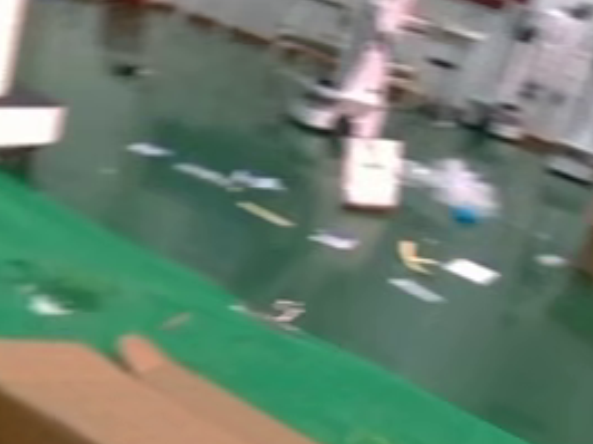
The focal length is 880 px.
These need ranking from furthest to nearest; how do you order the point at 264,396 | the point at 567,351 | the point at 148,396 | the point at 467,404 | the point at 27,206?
1. the point at 567,351
2. the point at 467,404
3. the point at 27,206
4. the point at 264,396
5. the point at 148,396

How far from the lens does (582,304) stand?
4002 millimetres

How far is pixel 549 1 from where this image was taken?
20.153ft

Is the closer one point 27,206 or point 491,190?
point 27,206

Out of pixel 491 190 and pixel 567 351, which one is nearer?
pixel 567 351

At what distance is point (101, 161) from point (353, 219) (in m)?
1.203

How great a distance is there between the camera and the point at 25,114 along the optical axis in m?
3.354

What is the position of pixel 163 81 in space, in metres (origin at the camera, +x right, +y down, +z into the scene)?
(-0.873, -0.920, 5.965)

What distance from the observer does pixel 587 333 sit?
3646 millimetres

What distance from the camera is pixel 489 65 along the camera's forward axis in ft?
20.677

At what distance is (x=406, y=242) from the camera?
4.131 m

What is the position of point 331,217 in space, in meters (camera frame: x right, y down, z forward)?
(0.167, -0.015, 4.166)

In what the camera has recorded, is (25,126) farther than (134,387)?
Yes

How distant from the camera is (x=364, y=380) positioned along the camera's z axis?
85.7 cm

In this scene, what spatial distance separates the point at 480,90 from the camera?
6350 millimetres

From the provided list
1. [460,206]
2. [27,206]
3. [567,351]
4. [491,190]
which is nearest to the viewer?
[27,206]

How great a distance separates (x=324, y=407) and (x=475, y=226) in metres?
4.021

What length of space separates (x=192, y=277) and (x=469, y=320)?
8.354 feet

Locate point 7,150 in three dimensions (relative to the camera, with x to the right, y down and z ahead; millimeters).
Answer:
(-1097, -265, 3431)

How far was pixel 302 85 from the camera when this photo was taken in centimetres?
632.0

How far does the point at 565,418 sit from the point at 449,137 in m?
3.777

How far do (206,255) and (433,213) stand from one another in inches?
70.43

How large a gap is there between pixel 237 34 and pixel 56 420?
6440 mm
